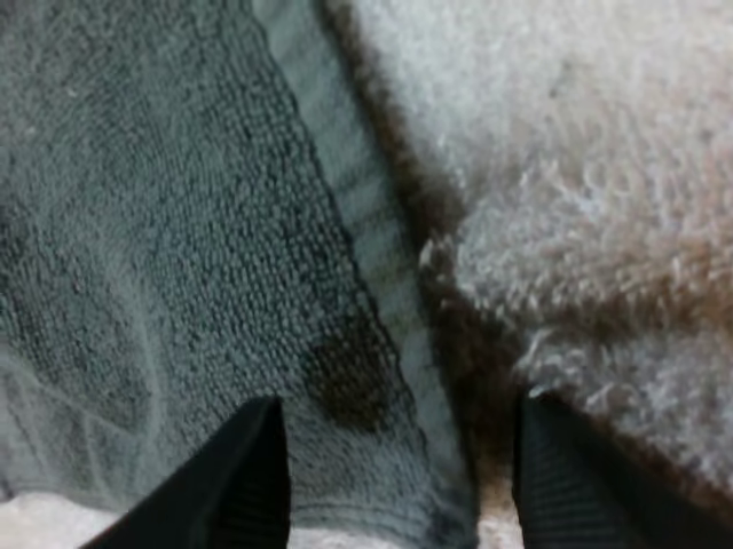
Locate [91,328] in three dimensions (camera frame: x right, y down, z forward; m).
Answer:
(-0.074, 0.011, 0.183)

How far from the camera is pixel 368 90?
0.394 ft

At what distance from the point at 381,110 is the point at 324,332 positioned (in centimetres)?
4.9

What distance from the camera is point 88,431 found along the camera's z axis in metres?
0.202

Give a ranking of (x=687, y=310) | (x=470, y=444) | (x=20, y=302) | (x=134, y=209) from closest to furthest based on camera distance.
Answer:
(x=687, y=310)
(x=470, y=444)
(x=134, y=209)
(x=20, y=302)

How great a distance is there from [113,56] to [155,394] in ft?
0.264

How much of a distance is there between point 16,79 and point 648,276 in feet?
0.474

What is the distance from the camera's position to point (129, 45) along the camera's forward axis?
0.158 meters

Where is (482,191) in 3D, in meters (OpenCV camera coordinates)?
(0.018, -0.015, 0.114)

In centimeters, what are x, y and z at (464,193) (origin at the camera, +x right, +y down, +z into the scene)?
(1.5, -1.5, 11.6)

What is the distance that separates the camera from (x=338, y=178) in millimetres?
134

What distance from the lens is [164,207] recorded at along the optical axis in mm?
146

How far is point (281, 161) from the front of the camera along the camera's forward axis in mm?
140

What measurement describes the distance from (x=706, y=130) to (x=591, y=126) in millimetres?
15

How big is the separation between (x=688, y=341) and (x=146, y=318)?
0.117 metres

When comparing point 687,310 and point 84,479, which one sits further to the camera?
point 84,479

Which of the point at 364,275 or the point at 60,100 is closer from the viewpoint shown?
the point at 364,275

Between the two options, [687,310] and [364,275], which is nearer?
[687,310]

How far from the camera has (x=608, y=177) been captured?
101mm

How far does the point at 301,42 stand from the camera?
0.412ft

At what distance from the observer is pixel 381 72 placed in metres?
0.117

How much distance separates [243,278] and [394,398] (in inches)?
1.56

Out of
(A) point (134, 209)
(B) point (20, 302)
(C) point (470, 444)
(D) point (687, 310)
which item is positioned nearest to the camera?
(D) point (687, 310)
